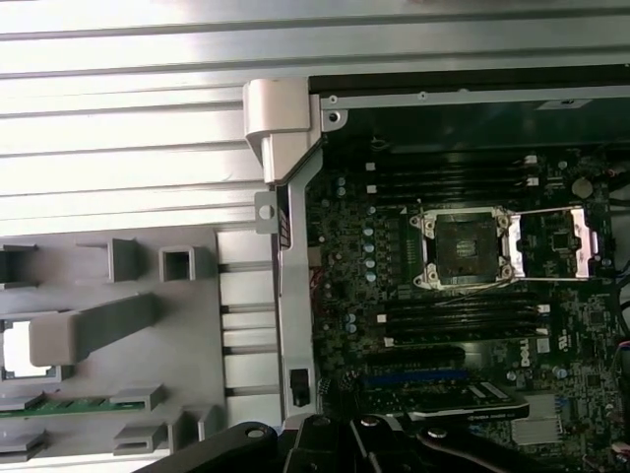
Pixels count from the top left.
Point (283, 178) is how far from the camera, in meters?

Approx. 0.219 m

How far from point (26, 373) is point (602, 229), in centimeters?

Approx. 55.5 cm

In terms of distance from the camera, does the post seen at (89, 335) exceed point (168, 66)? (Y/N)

N

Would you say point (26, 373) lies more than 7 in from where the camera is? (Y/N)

Y

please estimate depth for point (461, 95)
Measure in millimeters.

Approx. 215 mm

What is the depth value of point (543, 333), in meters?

Approx. 0.341 m

